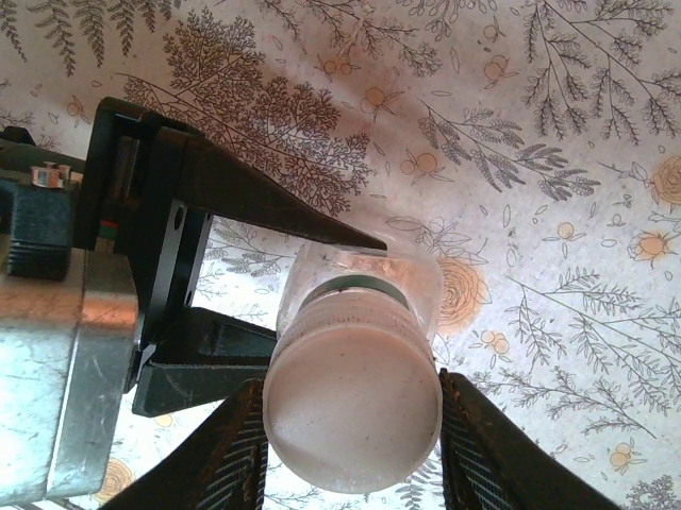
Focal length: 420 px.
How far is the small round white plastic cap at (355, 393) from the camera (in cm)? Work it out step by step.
Real size ≈ 3.7 cm
Opposite edges: (264, 393), (441, 393)
Size in pixels = 441 - 264 = 177 px
Depth = focal length * real size / size in pixels = 420 * 3.7 / 177 = 8.8 cm
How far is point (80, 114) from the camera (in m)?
0.25
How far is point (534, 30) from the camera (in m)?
0.22
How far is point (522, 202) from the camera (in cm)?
23.6
